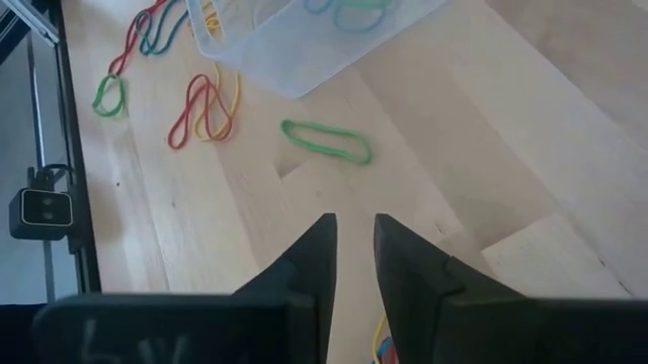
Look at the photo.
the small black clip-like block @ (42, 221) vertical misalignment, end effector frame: down by 99 millimetres
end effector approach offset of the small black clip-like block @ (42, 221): 199 millimetres
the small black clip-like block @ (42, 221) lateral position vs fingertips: left by 295 millimetres
